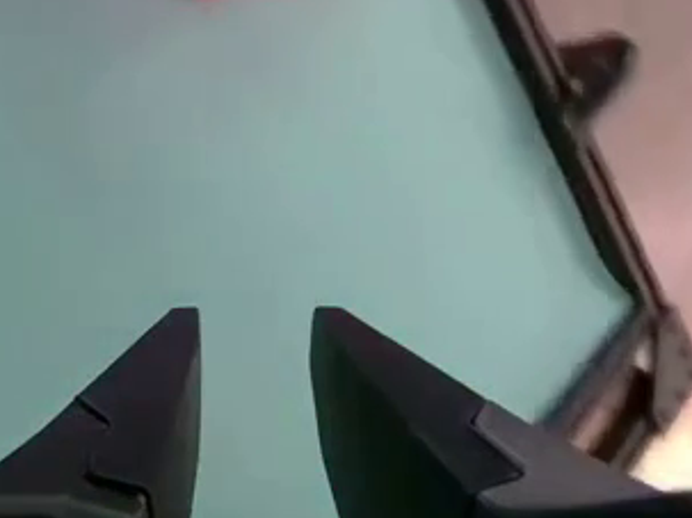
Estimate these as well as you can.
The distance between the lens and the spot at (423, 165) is 410 millimetres.
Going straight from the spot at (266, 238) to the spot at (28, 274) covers 112 millimetres.
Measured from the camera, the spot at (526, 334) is 463 millimetres away.
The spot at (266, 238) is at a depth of 348 millimetres.
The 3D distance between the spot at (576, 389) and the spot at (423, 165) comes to 179 millimetres.
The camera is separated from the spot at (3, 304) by 273 millimetres.
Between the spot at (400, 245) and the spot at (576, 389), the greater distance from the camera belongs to the spot at (576, 389).
